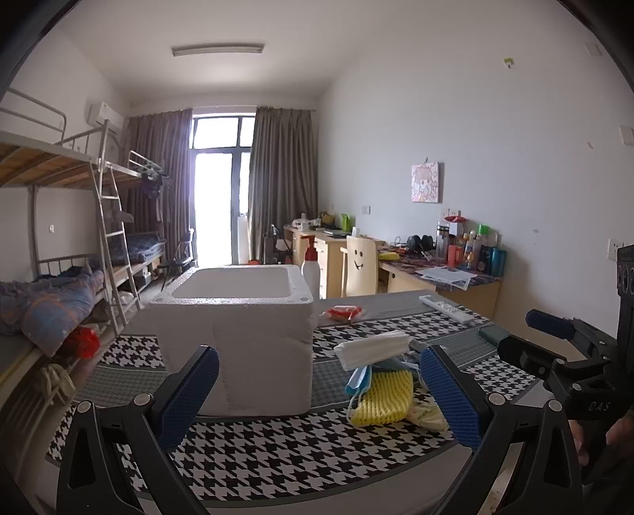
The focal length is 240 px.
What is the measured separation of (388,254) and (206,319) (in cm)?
118.8

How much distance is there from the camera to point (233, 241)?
12.658 ft

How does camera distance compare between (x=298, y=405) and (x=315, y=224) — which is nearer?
(x=298, y=405)

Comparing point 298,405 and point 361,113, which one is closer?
point 298,405

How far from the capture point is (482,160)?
1.083 metres

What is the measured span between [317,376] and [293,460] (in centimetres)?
16.5

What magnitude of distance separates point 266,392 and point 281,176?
3874 mm

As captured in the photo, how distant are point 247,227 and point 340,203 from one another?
163.4 cm

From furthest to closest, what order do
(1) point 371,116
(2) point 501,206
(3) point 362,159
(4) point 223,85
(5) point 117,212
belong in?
(4) point 223,85, (3) point 362,159, (1) point 371,116, (5) point 117,212, (2) point 501,206

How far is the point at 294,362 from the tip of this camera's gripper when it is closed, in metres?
0.142

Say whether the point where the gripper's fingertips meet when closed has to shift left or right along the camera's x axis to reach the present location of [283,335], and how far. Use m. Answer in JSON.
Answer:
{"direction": "left", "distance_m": 0.037}

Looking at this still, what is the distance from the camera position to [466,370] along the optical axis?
0.358 metres

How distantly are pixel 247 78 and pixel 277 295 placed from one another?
3938mm

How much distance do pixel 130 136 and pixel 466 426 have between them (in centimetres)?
468.9

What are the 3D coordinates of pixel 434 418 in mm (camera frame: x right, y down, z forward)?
(138, 170, 233)

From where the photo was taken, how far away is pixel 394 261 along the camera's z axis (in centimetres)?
127.3

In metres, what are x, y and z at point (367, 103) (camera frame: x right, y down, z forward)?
(0.527, -1.897, 2.156)

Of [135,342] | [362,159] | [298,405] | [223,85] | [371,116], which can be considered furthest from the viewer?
[223,85]

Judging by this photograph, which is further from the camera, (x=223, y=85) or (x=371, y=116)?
(x=223, y=85)

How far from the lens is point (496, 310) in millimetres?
1103

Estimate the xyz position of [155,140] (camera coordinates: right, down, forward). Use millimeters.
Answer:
(-2611, -2170, 2808)

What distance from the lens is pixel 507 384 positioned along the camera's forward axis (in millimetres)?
298

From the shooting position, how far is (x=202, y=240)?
144.78 inches

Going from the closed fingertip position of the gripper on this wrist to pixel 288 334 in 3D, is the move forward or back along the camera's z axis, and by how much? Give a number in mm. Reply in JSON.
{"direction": "forward", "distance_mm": 115}

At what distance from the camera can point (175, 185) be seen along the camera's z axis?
311.9 centimetres

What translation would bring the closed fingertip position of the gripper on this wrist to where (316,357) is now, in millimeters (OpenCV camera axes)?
(-5, 111, 291)

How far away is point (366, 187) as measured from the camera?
2417 millimetres
